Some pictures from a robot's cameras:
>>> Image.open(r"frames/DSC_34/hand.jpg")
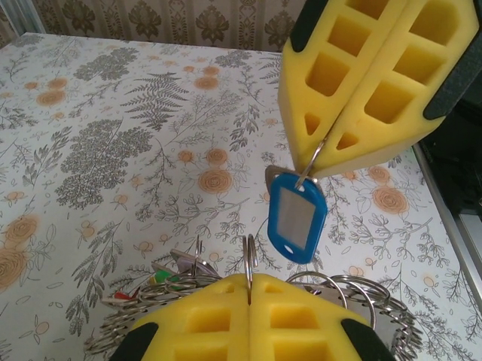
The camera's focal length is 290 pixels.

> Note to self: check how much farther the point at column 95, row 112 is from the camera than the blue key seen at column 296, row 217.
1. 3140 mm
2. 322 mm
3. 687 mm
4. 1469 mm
2.
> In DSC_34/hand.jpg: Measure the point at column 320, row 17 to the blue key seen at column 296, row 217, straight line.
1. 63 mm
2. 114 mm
1.
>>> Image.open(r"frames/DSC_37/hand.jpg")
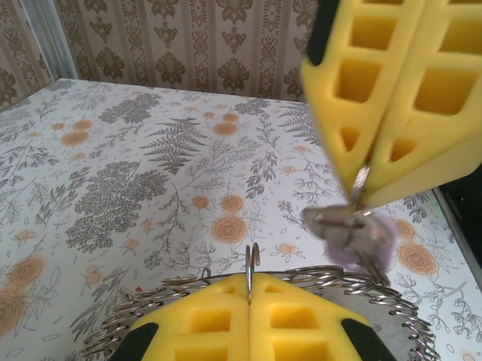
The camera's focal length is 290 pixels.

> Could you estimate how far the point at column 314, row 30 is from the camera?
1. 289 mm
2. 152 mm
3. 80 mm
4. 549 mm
3.
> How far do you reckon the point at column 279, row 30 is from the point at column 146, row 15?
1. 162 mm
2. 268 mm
2.
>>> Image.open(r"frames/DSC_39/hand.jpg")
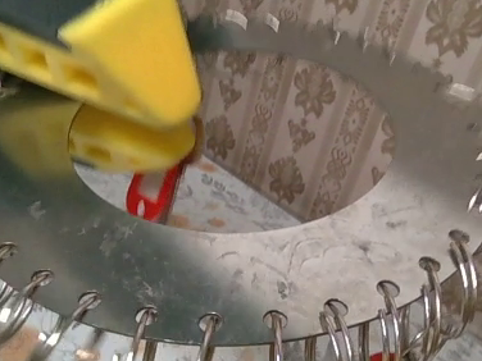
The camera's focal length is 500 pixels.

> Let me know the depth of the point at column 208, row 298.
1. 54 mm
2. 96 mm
2.
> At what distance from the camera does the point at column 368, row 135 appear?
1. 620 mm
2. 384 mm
1.
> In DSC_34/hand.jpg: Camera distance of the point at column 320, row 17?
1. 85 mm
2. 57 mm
1.
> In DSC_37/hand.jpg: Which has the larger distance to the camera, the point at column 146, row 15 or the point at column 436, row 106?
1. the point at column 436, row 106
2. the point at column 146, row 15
2.
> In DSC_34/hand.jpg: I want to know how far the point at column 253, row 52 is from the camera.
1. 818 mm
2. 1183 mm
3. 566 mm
3.
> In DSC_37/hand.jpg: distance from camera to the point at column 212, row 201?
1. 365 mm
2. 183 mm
1.
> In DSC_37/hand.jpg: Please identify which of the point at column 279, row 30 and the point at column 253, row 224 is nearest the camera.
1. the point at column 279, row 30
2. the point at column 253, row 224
2.
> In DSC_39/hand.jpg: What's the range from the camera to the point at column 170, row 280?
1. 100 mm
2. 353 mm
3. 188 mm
1.
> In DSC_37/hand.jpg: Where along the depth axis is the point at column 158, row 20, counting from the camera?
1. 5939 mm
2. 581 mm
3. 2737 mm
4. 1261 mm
2.
